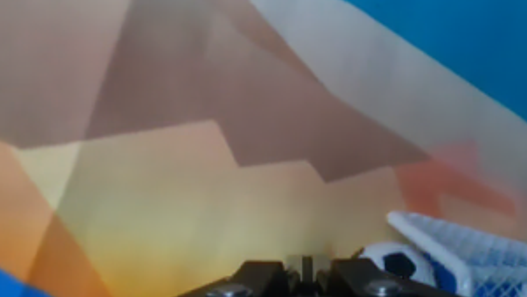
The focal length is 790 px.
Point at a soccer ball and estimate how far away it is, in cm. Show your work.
Pixel: (406, 262)
Opposite edges: (366, 246), (432, 271)
Span in the image = √((432 - 366)² + (271 - 246)²) = 71 px
Actual span ≈ 2.4 cm
Distance = focal length · actual span / span in the image = 790 · 2.4 / 71 = 26.7 cm
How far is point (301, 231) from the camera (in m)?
0.263
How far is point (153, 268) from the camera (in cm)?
24.8
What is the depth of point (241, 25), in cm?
25.2
